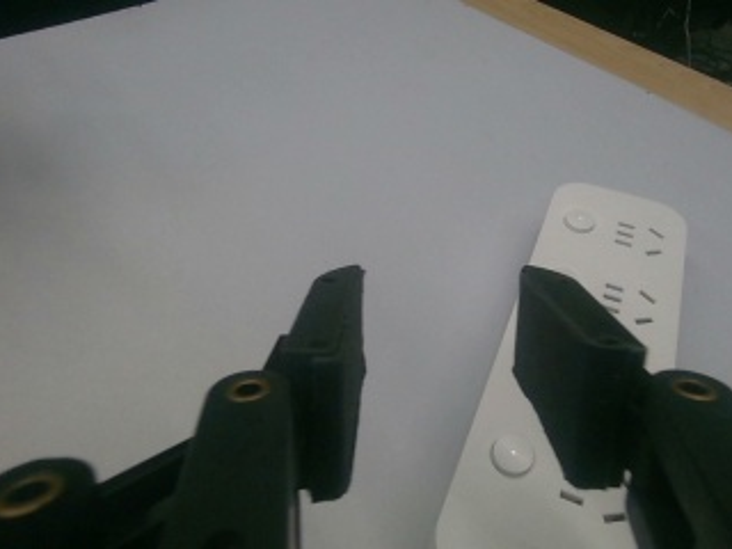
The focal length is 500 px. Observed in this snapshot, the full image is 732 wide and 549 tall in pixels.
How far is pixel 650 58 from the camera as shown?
0.432 m

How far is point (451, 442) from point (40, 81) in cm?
40.6

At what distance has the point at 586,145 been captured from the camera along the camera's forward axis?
32.9 centimetres

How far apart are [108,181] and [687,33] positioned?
2.131 metres

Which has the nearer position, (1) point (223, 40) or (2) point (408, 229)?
(2) point (408, 229)

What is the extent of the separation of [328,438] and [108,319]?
0.697 ft

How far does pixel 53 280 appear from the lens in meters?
0.266

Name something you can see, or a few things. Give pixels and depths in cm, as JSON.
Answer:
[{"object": "power strip", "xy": [513, 424], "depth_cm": 17.6}]

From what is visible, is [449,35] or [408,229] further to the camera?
[449,35]

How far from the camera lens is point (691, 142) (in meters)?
0.327

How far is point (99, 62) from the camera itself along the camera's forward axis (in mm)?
409

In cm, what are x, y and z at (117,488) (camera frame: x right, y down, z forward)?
(-3.1, 2.7, 6.3)

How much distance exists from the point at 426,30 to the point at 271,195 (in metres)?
0.243

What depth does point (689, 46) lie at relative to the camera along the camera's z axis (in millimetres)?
1779

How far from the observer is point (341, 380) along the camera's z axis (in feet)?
0.240

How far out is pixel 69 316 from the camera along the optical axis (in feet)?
0.824

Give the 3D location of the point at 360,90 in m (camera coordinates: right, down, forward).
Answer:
(-0.004, -0.140, 0.378)
